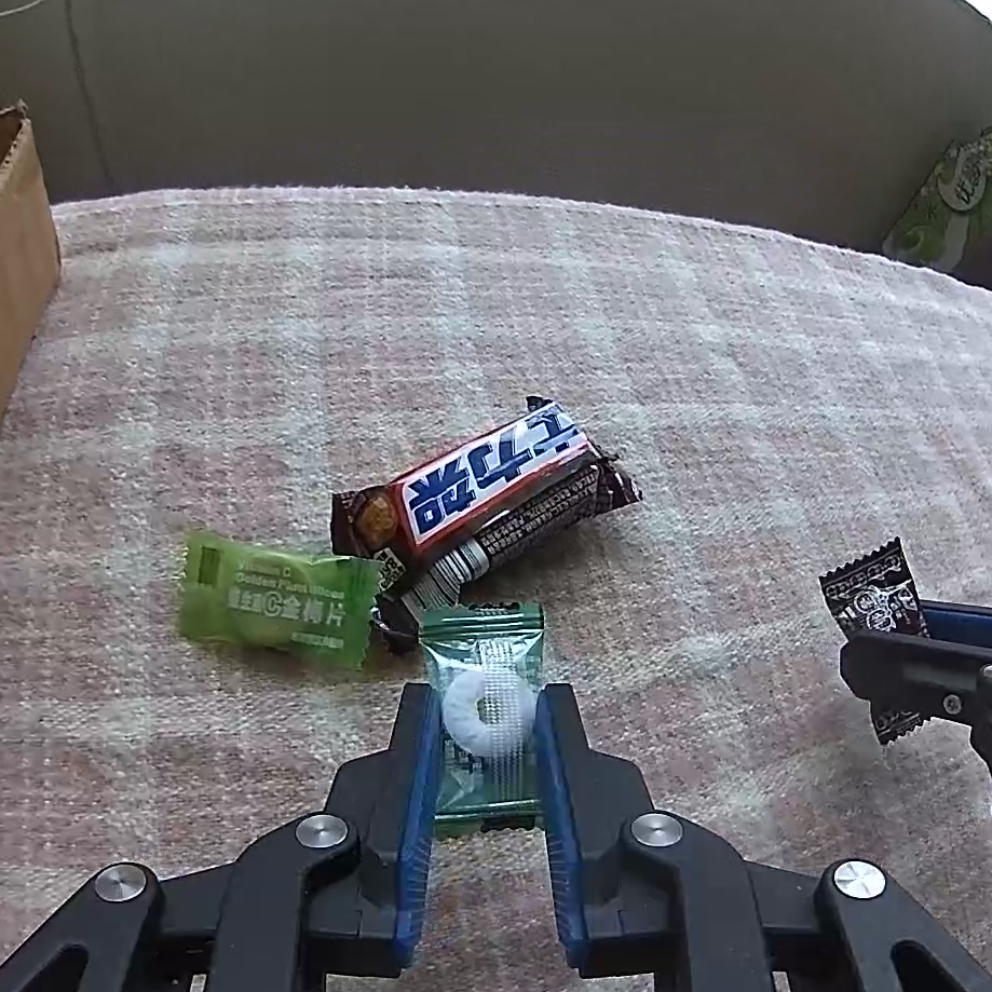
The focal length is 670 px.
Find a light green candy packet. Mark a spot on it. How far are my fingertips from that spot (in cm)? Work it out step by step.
Where the fingertips would meet: at (486, 709), depth ≈ 13.1 cm
Light green candy packet: at (275, 600), depth ≈ 14.5 cm
Ahead = object depth - fingertip depth = 14.5 - 13.1 = 1.4 cm
Right of the fingertips ≈ -4.8 cm
Down from the fingertips ≈ -2.0 cm
Straight-line distance = √(ahead² + right² + down²) = √(1.4² + (-4.8)² + (-2.0)²) = 5.4 cm
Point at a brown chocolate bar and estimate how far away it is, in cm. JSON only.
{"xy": [491, 492], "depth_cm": 15.7}
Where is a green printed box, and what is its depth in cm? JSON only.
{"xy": [972, 195], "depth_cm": 60.7}
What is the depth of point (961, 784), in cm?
16.5
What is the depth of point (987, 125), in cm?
57.8
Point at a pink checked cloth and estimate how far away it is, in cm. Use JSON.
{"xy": [718, 379], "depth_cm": 22.3}
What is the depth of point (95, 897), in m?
0.06
